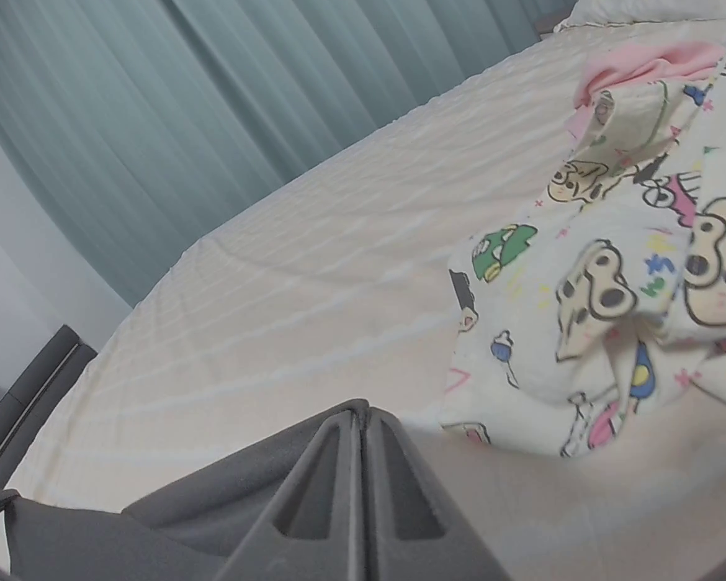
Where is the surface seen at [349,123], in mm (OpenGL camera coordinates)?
(-55, 725, -1283)

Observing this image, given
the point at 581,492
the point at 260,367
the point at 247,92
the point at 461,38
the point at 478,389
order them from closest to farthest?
1. the point at 581,492
2. the point at 478,389
3. the point at 260,367
4. the point at 461,38
5. the point at 247,92

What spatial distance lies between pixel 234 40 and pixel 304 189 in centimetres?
90.8

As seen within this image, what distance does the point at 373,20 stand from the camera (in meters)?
1.016

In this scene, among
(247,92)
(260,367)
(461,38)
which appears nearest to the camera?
(260,367)

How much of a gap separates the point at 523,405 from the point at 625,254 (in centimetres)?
8.8

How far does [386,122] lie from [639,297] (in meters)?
1.382

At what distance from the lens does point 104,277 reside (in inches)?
78.78

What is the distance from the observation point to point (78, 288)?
1796mm

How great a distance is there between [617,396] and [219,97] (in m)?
1.648

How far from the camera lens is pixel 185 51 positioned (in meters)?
1.097

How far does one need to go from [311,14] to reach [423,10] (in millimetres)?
461

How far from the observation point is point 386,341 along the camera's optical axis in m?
0.251

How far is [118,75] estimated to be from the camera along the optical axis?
112.8 cm

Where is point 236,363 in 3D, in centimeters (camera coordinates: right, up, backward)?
(-14.2, -8.5, -35.0)

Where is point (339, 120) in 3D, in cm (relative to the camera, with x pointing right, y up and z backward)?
(-9.8, 73.8, -127.7)

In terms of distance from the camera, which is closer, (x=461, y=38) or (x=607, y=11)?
(x=607, y=11)

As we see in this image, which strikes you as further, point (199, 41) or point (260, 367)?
point (199, 41)

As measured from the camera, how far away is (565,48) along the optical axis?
0.534m

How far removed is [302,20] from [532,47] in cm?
91.2

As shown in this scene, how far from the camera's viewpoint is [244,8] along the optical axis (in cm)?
98.7

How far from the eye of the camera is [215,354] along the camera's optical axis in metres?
0.395

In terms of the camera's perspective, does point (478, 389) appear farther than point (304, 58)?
No
